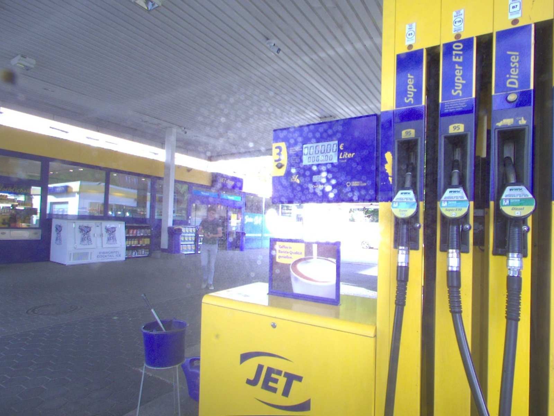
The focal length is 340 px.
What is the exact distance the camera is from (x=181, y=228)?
12.2 m

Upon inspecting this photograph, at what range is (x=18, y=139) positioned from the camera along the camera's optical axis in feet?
29.2

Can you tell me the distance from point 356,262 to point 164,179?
877 centimetres

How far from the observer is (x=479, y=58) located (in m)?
1.24

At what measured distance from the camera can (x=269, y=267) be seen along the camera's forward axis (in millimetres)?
11730

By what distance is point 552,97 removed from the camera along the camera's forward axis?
1132 millimetres

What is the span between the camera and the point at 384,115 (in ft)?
3.96

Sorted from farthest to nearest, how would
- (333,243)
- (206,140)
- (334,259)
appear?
(333,243) → (334,259) → (206,140)

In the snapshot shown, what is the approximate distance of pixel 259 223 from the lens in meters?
18.8

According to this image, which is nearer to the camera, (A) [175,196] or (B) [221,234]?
(B) [221,234]

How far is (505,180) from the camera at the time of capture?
51.7 inches

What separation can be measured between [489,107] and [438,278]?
23.7 feet

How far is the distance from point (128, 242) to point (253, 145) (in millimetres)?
6561

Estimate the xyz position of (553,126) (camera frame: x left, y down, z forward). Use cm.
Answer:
(-94, -27, 120)

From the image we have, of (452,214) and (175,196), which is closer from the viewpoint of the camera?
(452,214)

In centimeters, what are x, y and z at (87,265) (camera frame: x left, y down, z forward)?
(533, 154, 933)

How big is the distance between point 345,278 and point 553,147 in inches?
362

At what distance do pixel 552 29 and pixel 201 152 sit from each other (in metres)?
16.3

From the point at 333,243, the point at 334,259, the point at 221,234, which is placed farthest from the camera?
the point at 333,243

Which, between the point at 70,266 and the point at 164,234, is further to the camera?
the point at 164,234

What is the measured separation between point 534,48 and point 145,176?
1265 cm

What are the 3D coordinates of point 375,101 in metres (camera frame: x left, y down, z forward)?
(-0.34, -0.35, 1.20)

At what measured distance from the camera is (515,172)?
1.29 m
